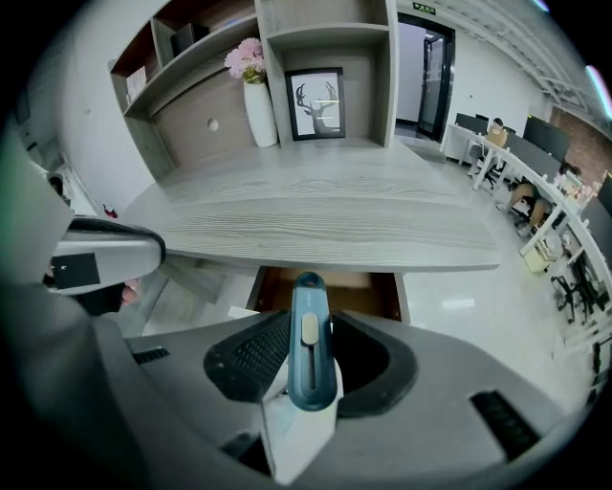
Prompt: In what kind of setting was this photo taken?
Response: An office

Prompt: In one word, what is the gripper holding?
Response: Knife

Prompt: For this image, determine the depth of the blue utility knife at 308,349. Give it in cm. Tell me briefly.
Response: I'd estimate 9.7 cm.

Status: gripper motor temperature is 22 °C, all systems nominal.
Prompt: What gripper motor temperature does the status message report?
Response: 22 °C

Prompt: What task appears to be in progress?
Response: Moving a utility knife at an open drawer

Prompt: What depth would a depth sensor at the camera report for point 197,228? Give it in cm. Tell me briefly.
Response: Looks like 15.1 cm.

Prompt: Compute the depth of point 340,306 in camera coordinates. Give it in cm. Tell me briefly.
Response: It's about 19.4 cm away.

